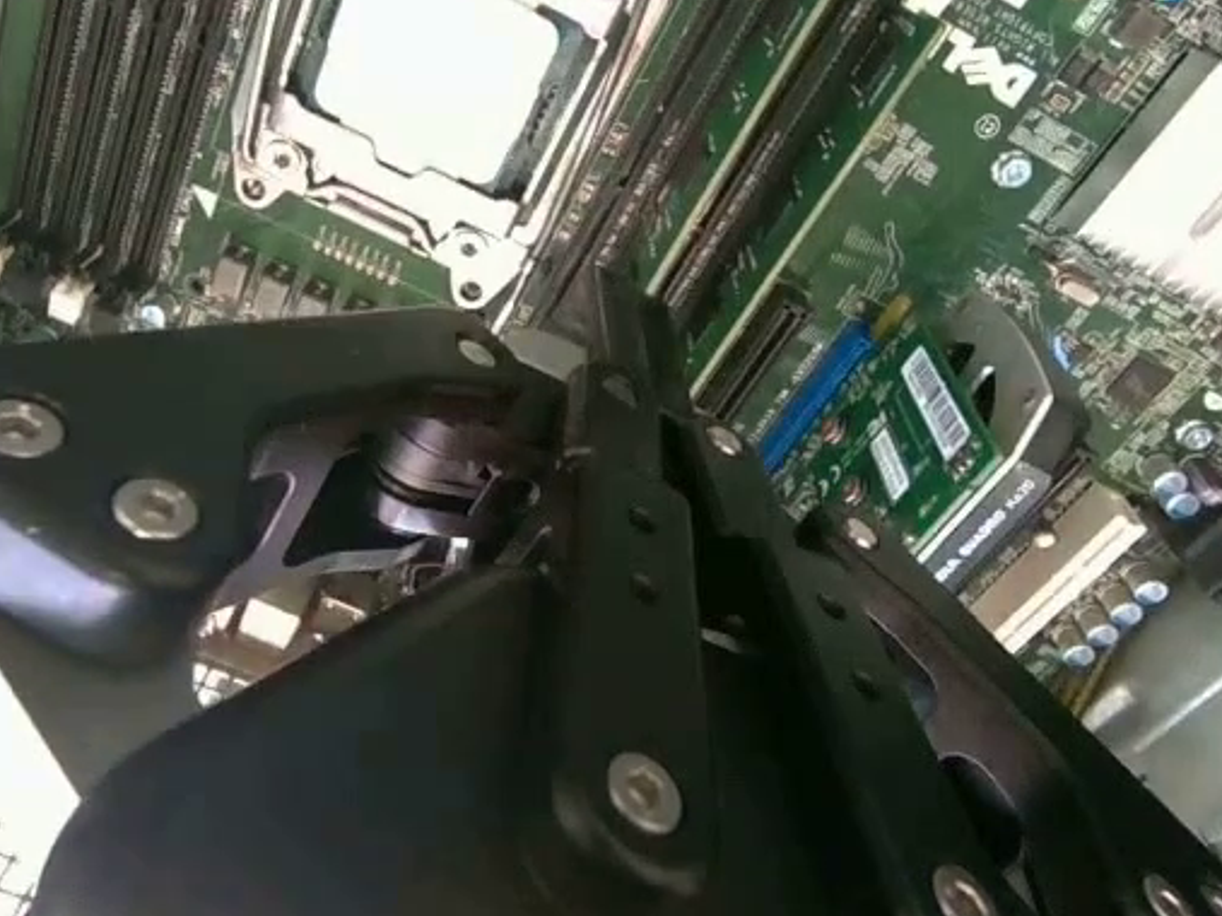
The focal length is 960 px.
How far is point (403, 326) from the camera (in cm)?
11.6
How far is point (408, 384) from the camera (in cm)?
10.7
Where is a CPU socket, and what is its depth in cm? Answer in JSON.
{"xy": [459, 22], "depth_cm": 19.4}
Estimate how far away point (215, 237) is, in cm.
23.1
